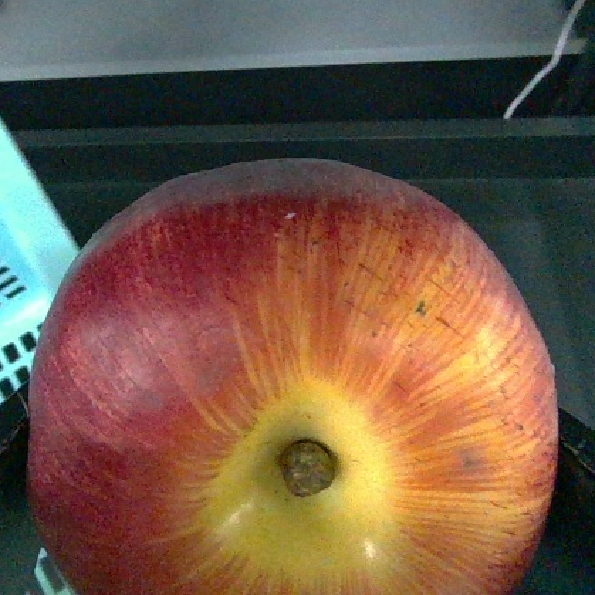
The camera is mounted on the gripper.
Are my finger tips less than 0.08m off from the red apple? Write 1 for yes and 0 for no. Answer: 1
